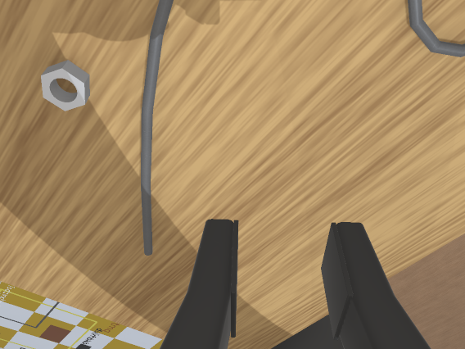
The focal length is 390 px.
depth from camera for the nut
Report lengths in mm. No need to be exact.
191 mm.
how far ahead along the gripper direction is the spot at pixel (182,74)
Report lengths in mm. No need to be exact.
120 mm.
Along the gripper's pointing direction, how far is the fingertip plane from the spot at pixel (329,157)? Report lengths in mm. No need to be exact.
127 mm.
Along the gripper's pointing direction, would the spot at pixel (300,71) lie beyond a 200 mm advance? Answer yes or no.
No.
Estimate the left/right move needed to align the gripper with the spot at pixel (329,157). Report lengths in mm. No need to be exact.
Right: 40 mm.
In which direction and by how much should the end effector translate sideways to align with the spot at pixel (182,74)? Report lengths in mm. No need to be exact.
Left: 41 mm.
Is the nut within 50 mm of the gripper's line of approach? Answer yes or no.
No.
